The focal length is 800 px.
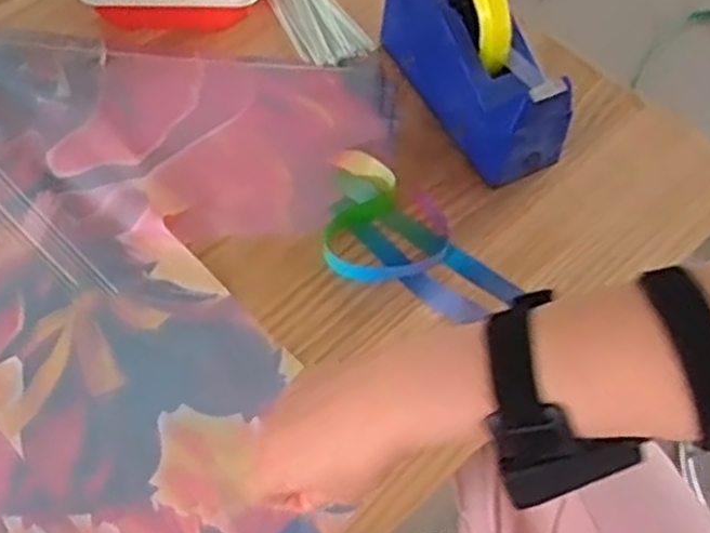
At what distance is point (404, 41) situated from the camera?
2.392ft

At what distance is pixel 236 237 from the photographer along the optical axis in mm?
652

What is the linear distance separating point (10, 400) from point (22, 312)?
0.070 m

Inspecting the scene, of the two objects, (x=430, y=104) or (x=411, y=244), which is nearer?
(x=411, y=244)

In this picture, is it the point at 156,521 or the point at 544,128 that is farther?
the point at 544,128

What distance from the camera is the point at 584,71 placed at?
0.782 meters

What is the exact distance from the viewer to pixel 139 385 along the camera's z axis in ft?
1.872

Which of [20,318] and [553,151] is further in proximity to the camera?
[553,151]

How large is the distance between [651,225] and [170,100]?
1.419 ft

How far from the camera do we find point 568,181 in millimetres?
708

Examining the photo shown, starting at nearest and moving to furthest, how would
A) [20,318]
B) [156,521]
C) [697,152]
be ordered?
1. [156,521]
2. [20,318]
3. [697,152]

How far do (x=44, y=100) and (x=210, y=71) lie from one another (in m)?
0.149

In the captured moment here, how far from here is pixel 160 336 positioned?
59.2 cm

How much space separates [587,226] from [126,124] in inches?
16.12

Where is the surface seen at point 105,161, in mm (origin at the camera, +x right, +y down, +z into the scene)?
(-215, -90, 687)

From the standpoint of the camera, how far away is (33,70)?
731 mm

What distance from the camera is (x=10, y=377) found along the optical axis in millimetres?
558

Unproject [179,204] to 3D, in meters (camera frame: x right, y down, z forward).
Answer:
(-0.147, -0.051, 0.665)

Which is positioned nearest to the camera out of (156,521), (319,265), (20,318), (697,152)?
(156,521)

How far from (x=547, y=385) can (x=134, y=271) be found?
0.393m

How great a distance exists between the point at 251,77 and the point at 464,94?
0.199m

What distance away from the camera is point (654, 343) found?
33.2cm

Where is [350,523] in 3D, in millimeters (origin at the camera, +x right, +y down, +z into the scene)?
(-3, 174, 528)
